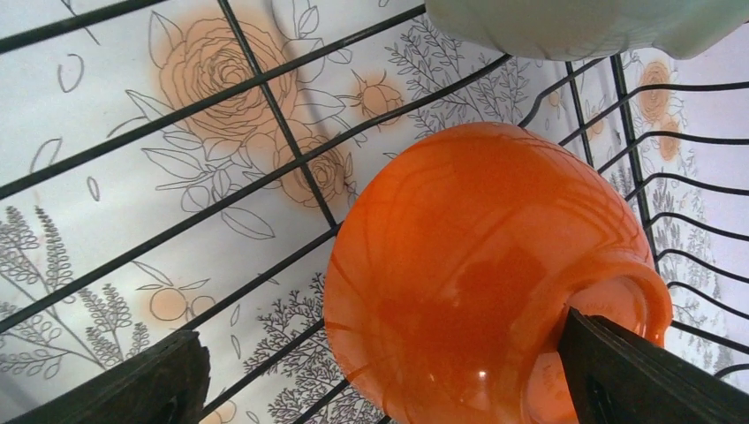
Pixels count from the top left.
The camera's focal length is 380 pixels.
> Is the glossy orange bowl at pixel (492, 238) right of the gripper or left of it?
right
> In the wrist cam, what up/down offset separates the end effector's pointing axis from the glossy orange bowl?
up by 0.027 meters
> What is the forward (approach-axis) distance from the jaw tips to the glossy orange bowl?
0.010 meters
